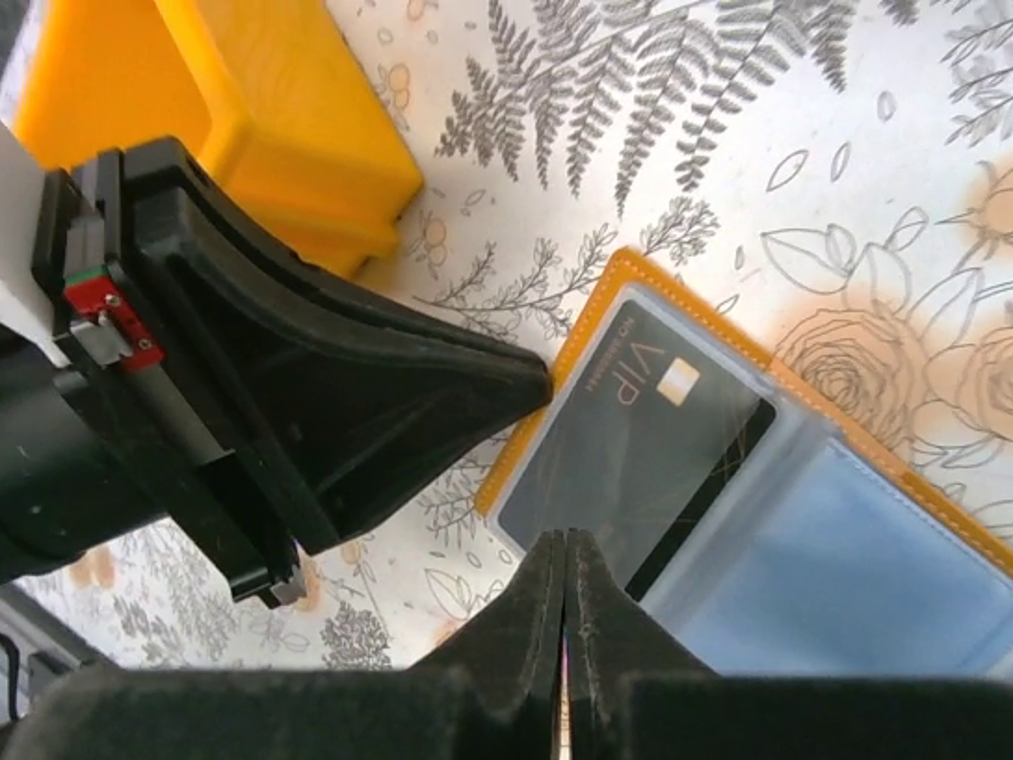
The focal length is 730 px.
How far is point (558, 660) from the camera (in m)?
0.087
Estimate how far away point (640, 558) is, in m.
0.212
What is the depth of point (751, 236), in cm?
19.3
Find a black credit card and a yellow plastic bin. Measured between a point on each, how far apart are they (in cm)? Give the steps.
Black credit card: at (653, 428), depth ≈ 20.8 cm
Yellow plastic bin: at (257, 82), depth ≈ 21.1 cm
Difference in the image plane ≈ 15.4 cm
Depth difference = 21.1 − 20.8 = 0.3 cm
Straight-line distance = √(difference in the image plane² + depth difference²) = √(15.4² + 0.3²) = 15.4 cm
